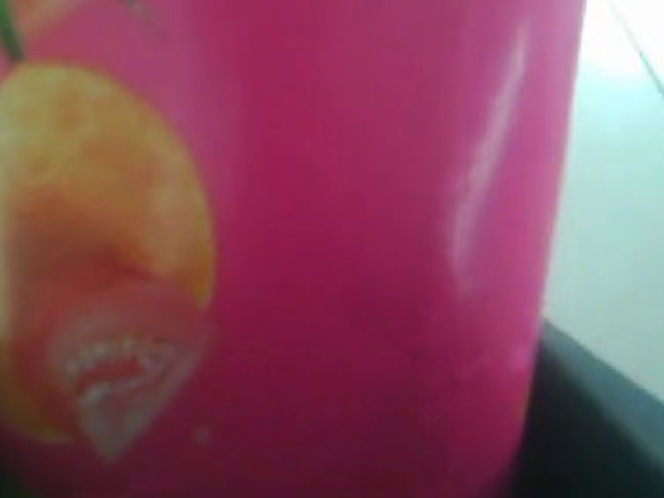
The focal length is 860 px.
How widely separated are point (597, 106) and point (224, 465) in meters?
0.557

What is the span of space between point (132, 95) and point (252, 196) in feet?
0.045

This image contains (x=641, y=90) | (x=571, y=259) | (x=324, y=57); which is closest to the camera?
(x=324, y=57)

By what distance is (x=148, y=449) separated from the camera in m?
0.083

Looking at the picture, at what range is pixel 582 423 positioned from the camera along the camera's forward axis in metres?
0.094

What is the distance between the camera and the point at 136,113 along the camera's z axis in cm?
7.4

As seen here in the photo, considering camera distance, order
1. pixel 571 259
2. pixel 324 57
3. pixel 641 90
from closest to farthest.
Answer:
1. pixel 324 57
2. pixel 571 259
3. pixel 641 90

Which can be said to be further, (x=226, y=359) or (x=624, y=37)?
(x=624, y=37)

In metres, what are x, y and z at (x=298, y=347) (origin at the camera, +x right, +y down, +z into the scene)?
(-0.003, 0.009, 0.081)

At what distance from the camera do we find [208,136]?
0.074 metres

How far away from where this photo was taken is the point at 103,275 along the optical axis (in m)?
0.079

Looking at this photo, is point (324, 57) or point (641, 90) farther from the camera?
point (641, 90)

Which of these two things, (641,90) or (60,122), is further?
(641,90)

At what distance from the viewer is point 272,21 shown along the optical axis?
0.071 meters

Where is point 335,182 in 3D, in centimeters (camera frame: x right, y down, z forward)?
(0.0, -0.6, 7.7)

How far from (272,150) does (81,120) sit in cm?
1.7

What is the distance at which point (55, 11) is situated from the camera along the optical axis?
7.3 centimetres

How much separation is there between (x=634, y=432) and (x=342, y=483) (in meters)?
0.031

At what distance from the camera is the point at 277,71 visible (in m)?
0.073

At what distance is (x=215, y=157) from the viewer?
0.246ft

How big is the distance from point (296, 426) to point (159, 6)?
41mm

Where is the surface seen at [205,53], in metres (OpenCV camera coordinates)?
(-0.011, -0.017, 0.072)
